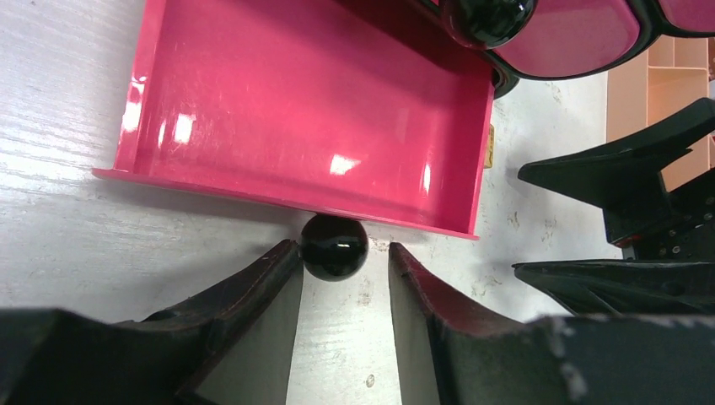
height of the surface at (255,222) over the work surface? 0.0 cm
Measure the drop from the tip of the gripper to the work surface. 3.6 cm
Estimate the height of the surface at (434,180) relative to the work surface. 1.5 cm
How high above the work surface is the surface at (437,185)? 1.7 cm
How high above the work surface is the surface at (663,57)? 5.2 cm
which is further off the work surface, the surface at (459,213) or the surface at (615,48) the surface at (615,48)
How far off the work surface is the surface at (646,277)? 10.1 cm
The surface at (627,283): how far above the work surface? 9.3 cm
